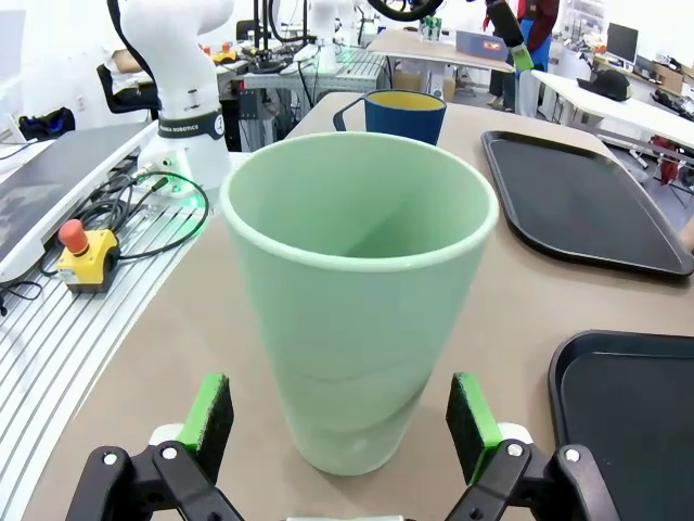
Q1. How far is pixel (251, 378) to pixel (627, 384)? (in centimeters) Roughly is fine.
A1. 28 cm

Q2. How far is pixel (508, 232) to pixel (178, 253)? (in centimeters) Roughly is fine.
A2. 47 cm

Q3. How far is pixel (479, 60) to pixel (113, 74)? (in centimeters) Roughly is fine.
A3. 218 cm

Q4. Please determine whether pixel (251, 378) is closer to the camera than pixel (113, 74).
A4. yes

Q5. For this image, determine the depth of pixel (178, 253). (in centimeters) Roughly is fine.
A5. 57 cm

